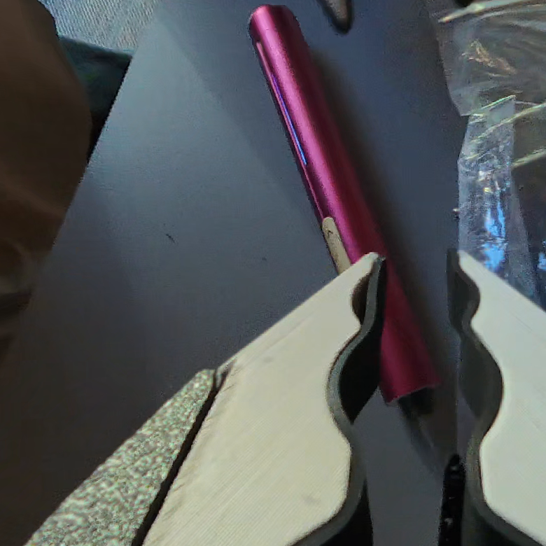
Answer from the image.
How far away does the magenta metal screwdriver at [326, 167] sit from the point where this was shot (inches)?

Approx. 8.0 inches

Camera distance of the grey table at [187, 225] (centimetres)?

Approx. 22.8 centimetres

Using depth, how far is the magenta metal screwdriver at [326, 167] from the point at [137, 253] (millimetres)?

Approx. 77 millimetres

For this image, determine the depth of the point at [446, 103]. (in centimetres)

Approx. 22.4 centimetres

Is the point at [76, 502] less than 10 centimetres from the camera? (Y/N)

Y

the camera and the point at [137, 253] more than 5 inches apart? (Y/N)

Y

